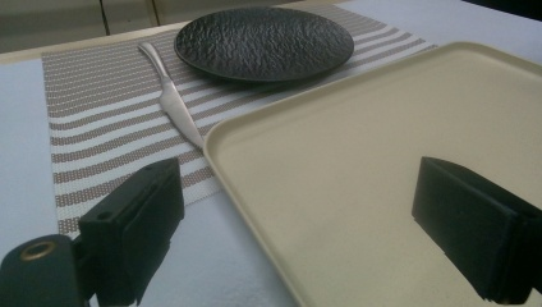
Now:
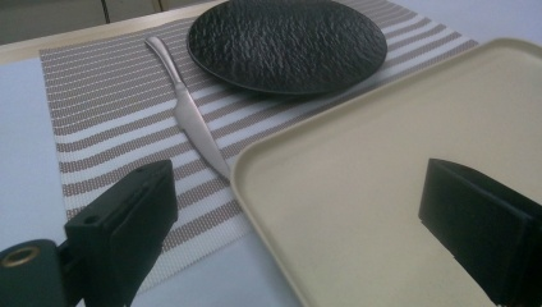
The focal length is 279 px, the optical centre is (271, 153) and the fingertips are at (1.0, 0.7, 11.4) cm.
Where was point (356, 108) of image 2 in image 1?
[323, 94]
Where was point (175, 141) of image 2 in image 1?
[158, 122]
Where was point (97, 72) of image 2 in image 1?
[92, 70]
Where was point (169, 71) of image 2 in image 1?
[157, 68]
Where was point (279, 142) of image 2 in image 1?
[251, 120]
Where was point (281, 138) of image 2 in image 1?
[253, 117]
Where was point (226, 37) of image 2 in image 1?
[211, 41]
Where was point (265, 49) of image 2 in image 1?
[245, 51]
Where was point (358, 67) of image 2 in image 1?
[327, 62]
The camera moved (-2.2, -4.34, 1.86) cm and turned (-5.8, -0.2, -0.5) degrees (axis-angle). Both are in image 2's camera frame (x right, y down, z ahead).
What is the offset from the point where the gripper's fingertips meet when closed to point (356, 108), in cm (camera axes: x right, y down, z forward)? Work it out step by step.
In image 1: (323, 94)
Lens distortion: small
Without the rotation = (323, 94) rotated by (5.8, 0.2, 0.5) degrees = (326, 64)
Shift in y = 64 - 108 = -44 px
Pixels from centre = 64 - 153 = -89 px
Depth = (focal length * move down - pixels from centre * move ahead) / shift = (279 * (-4.34) - (-89) * 1.86) / (-44) = (-1210.86 - (-165.54)) / (-44) = -1045.32 / (-44) = 23.8 cm
Right of the camera = (x - centre x) * depth / focal length = (356 - 271) * 23.8 / 279 = 7.3 cm
Down from the camera = (y - centre y) * depth / focal length = (108 - 153) * 23.8 / 279 = -3.8 cm
From the fingertips = (right, down, depth) - fingertips = (7.3, -3.8, 23.8) - (1.0, 0.7, 11.4) = (6.3, -4.5, 12.4) cm
Is that point where the fingertips would close? no
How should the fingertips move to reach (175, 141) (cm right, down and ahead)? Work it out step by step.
In image 1: (158, 122)
Lens distortion: small
Without the rotation = (158, 122) rotated by (5.8, 0.2, 0.5) degrees = (158, 92)
Shift in y = 92 - 141 = -49 px
Pixels from centre = 92 - 153 = -61 px
Depth = (focal length * move down - pixels from centre * move ahead) / shift = (279 * (-4.34) - (-61) * 1.86) / (-49) = (-1210.86 - (-113.46)) / (-49) = -1097.4 / (-49) = 22.4 cm
Right of the camera = (x - centre x) * depth / focal length = (175 - 271) * 22.4 / 279 = -7.7 cm
Down from the camera = (y - centre y) * depth / focal length = (141 - 153) * 22.4 / 279 = -1.0 cm
From the fingertips = (right, down, depth) - fingertips = (-7.7, -1.0, 22.4) - (1.0, 0.7, 11.4) = (-8.7, -1.7, 11.0) cm
Is that point where the fingertips would close? no
